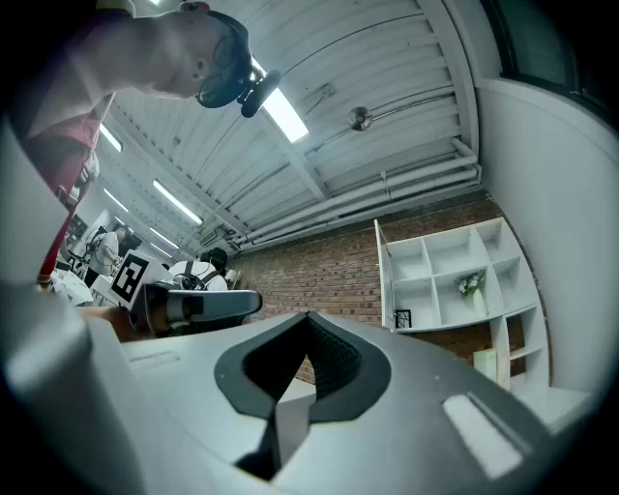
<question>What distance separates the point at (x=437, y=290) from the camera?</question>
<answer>The camera's distance to the point at (x=437, y=290) comes out to 0.87 m.</answer>
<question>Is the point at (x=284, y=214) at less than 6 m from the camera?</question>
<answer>Yep.</answer>
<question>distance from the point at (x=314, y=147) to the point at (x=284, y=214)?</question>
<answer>The distance of the point at (x=314, y=147) from the point at (x=284, y=214) is about 1.23 m.</answer>
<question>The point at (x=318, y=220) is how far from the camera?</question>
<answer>The camera is separated from the point at (x=318, y=220) by 1.87 m.</answer>
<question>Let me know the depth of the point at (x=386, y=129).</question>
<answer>Along the camera's viewing axis, the point at (x=386, y=129) is 1.16 m out.</answer>
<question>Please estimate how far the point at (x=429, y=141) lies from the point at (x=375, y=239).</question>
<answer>The distance from the point at (x=429, y=141) to the point at (x=375, y=239) is 1.26 m.</answer>
